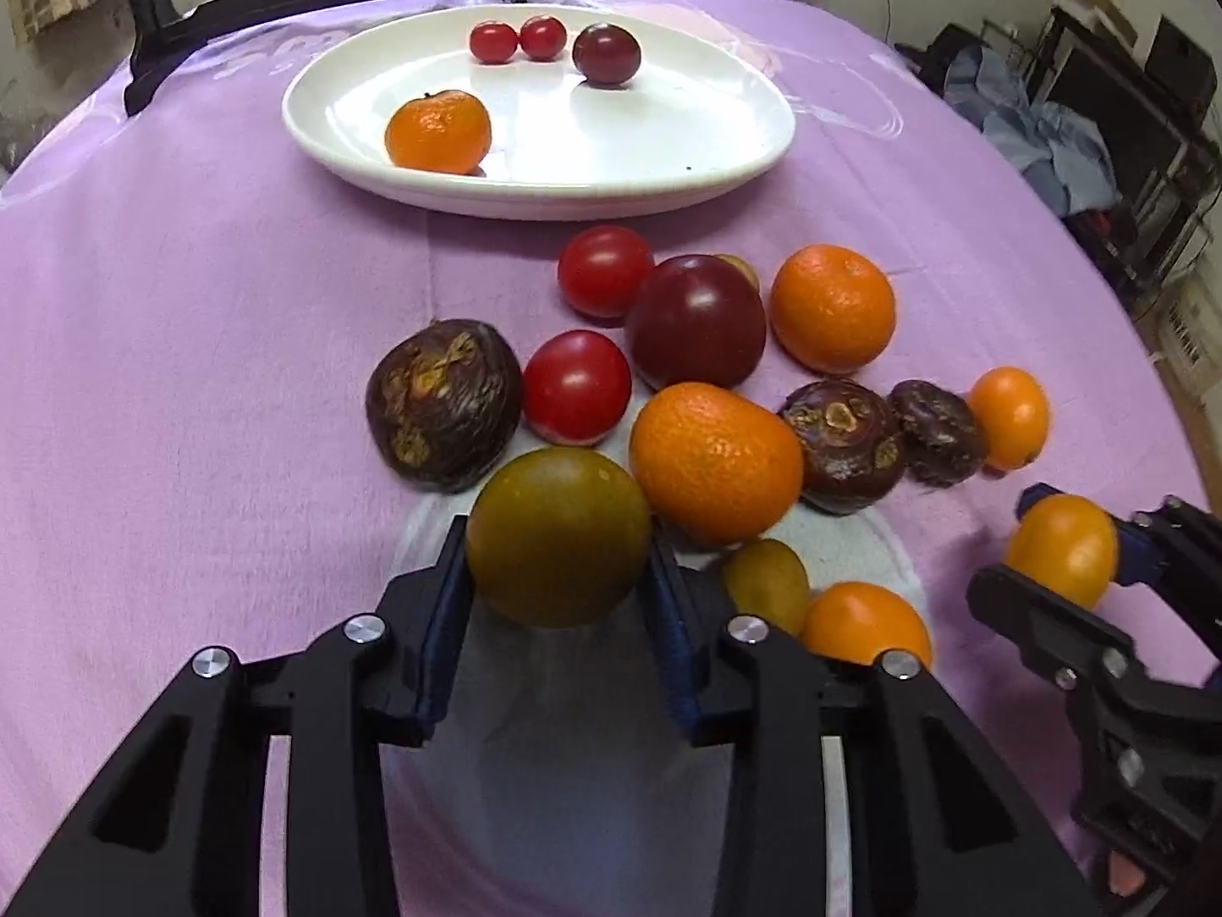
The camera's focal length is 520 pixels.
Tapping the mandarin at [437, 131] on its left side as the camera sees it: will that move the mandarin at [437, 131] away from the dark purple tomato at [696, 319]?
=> no
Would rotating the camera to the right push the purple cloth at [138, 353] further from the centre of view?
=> yes
